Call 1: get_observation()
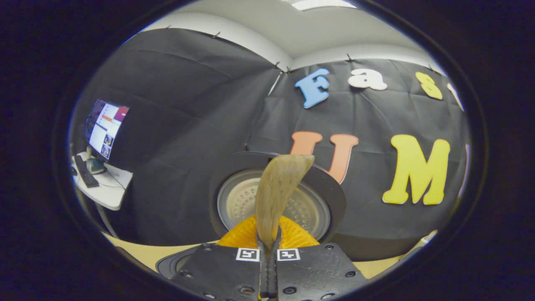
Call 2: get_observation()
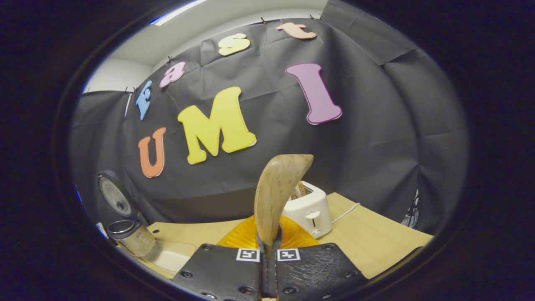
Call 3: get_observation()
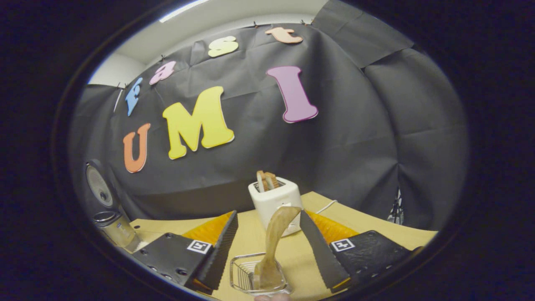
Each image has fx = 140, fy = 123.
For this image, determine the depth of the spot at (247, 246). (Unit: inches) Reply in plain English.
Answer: 13.1 inches or so.
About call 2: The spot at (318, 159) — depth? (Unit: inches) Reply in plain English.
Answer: Approximately 21.7 inches.
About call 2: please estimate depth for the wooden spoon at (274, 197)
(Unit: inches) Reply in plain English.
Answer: About 3.3 inches from the camera.
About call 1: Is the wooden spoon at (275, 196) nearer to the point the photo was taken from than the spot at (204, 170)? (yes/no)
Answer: Yes
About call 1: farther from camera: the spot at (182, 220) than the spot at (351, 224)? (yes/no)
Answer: Yes
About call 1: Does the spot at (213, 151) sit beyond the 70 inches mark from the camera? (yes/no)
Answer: No
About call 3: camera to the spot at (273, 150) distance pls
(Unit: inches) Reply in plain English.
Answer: Estimated at 23.1 inches.
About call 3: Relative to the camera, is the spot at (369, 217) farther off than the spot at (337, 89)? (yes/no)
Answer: No
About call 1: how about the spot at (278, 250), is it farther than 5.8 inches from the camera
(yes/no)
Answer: No
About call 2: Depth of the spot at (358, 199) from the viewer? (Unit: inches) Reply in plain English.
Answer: Looks like 21.5 inches.
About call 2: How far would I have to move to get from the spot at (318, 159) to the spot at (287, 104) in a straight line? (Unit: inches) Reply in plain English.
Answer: I'd say 11.3 inches.
